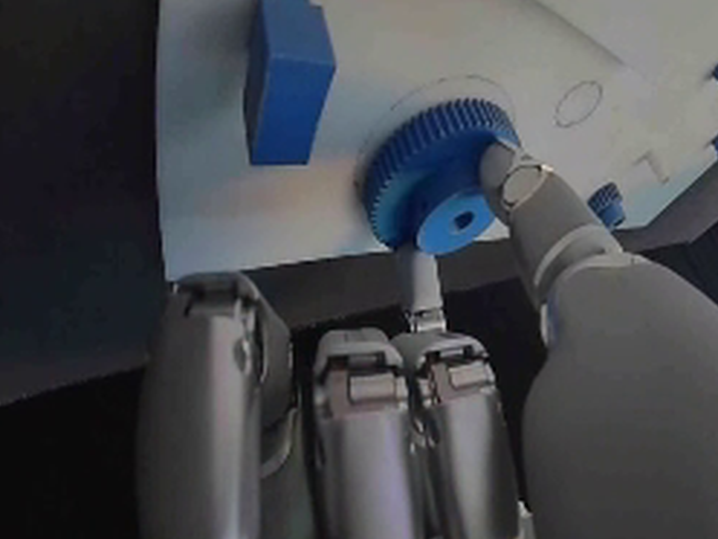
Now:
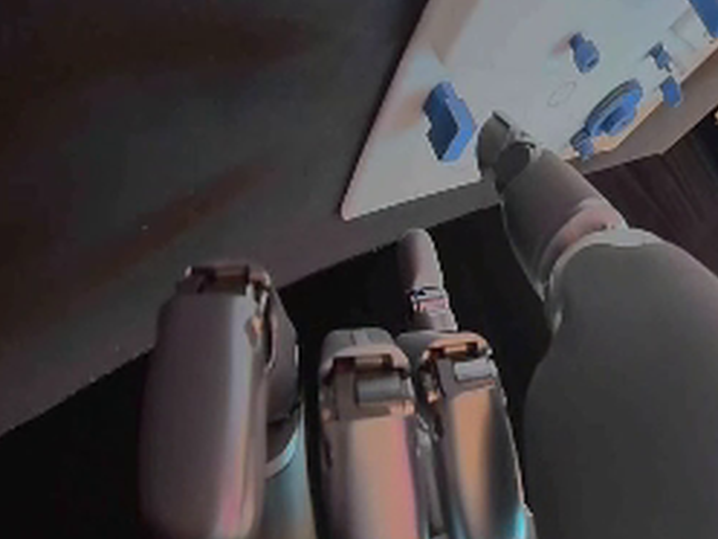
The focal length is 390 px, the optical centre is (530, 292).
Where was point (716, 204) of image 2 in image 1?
out of view
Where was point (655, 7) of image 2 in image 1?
out of view
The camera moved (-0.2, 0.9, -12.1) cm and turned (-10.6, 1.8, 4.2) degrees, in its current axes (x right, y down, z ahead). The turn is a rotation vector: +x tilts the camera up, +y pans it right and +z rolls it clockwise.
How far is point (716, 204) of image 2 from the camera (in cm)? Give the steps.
Same point in image 1: out of view, so can't triangulate
Depth ≈ 246.6 cm
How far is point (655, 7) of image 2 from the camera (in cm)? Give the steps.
Same point in image 1: out of view, so can't triangulate
Depth ≈ 21.2 cm
